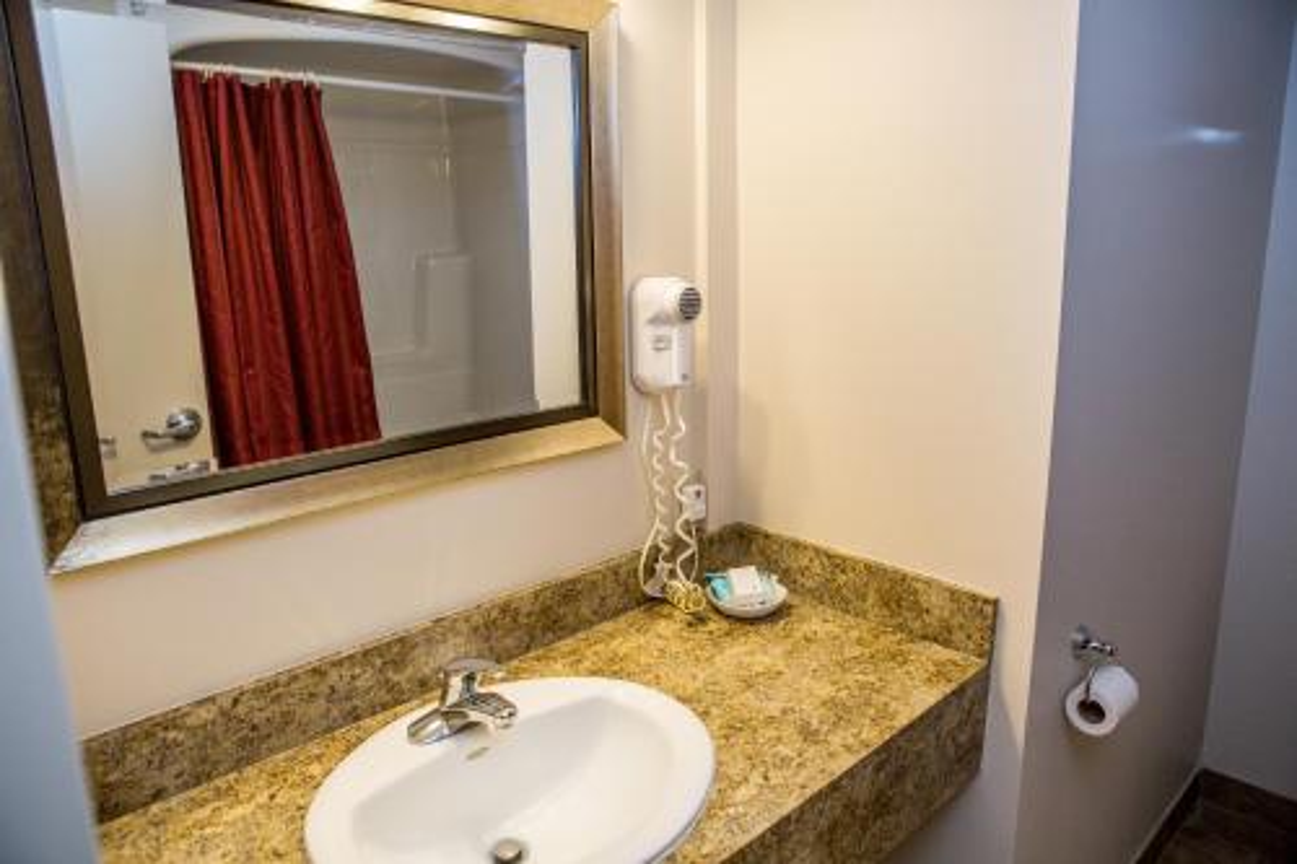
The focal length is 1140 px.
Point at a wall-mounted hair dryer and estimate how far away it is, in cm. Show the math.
Location: (665, 434)
Endpoints: (660, 276), (673, 603)
Apparent span = sqrt((673 - 660)**2 + (603 - 276)**2) = 327 px
Real span ~ 20.0 cm
Depth = focal length * real span / apparent span = 1140 * 20.0 / 327 = 69.7 cm
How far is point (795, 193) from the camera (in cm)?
69.7
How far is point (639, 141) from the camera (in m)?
0.68
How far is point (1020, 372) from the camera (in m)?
0.61
